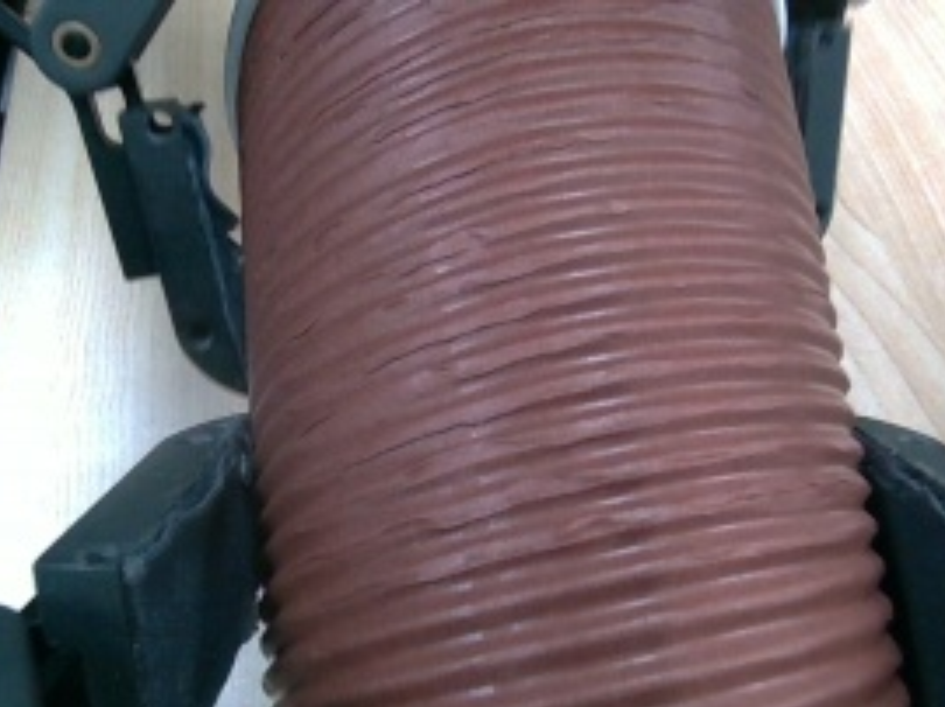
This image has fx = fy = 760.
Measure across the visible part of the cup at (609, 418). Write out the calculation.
Physical size ≈ 6.1 cm
Edge pixels: (257, 437), (848, 406)
Size in pixels = sqrt((848 - 257)^2 + (437 - 406)^2) = 592 px
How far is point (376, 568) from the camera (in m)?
0.067
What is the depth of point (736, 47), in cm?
7.9
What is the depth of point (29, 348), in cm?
21.2
